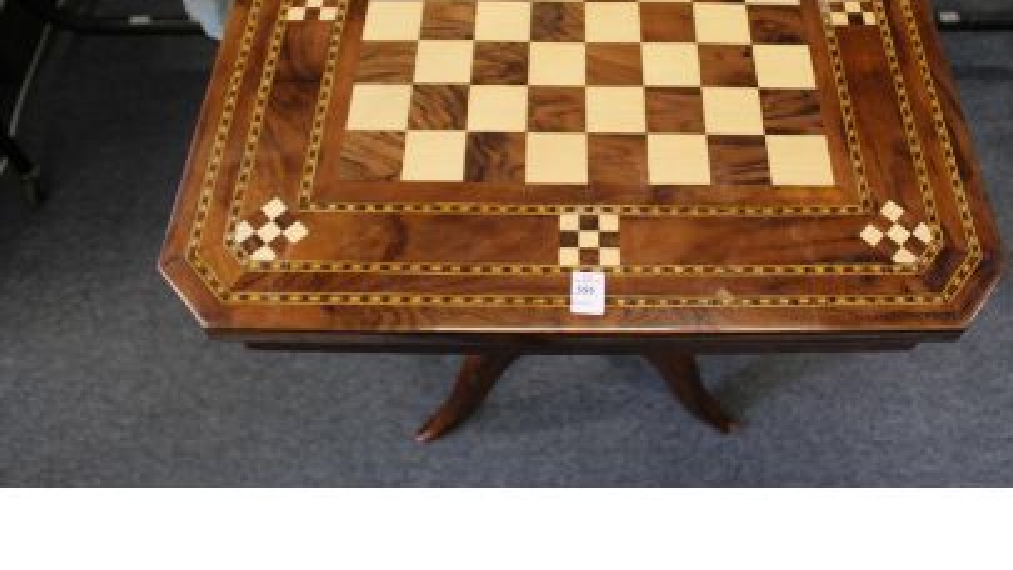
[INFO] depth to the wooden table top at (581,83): 1.37 m.
